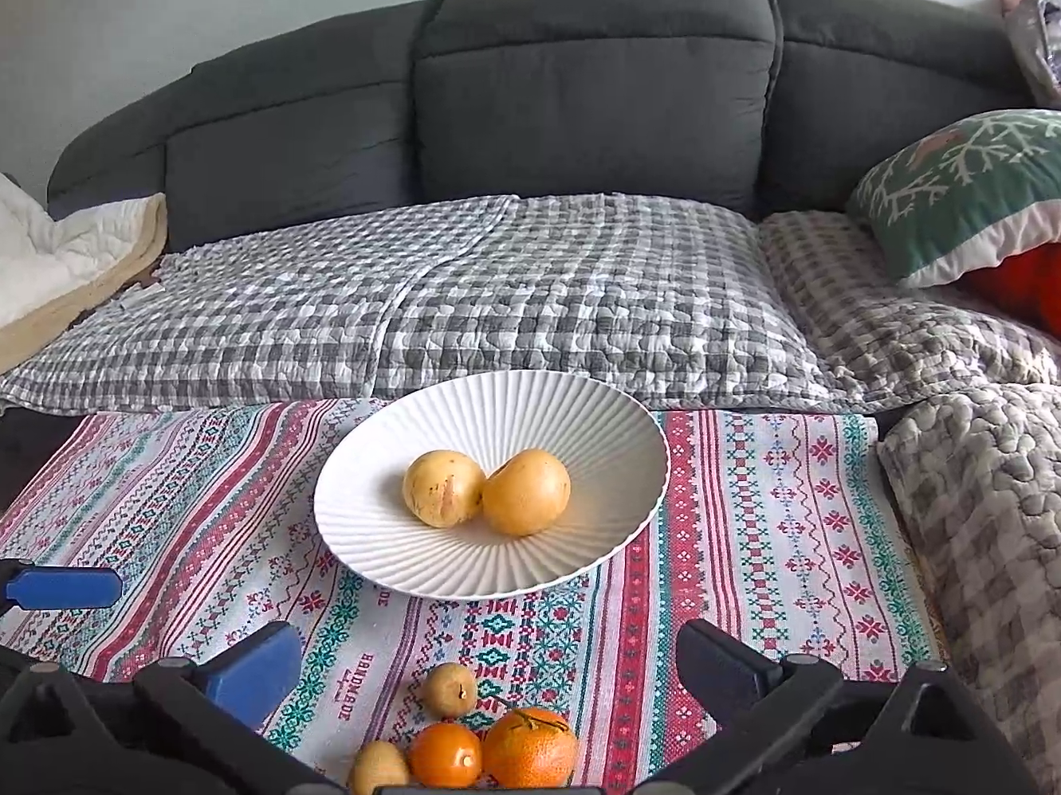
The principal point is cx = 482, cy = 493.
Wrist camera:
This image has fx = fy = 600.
Q: Tell me the coordinates of the mandarin in the camera's frame of reference, where the axes are x right, y down, z forward, in cm.
A: 1.7, 10.2, 21.6
